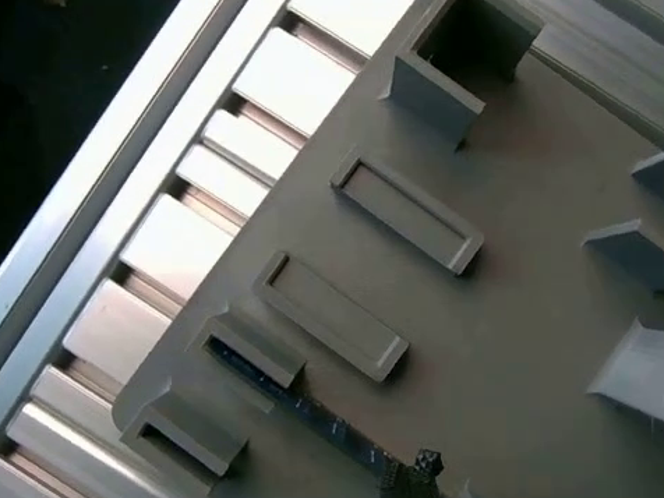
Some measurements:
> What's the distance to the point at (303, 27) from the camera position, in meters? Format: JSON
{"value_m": 0.223}
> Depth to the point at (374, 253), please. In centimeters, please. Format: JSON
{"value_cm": 20.7}
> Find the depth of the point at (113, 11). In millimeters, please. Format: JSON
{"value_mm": 1083}
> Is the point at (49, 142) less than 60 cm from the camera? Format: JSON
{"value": false}
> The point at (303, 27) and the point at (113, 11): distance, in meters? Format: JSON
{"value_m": 1.017}
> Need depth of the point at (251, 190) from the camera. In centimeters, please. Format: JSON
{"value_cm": 21.7}
